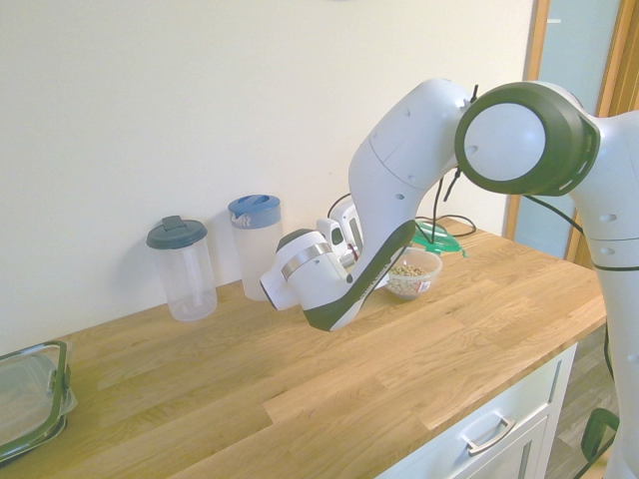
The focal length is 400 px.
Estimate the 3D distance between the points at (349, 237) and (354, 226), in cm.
2.5
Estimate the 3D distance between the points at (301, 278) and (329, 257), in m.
0.060
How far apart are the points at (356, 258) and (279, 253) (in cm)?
18.1
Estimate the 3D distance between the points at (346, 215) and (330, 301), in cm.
20.6
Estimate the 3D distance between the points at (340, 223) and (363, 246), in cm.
21.6
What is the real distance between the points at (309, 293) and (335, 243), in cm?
14.7
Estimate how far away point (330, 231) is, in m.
0.757
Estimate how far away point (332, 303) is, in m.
0.623
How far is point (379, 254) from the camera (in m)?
0.542
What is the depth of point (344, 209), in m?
0.778
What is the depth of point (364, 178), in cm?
50.1
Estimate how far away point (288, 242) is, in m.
0.669
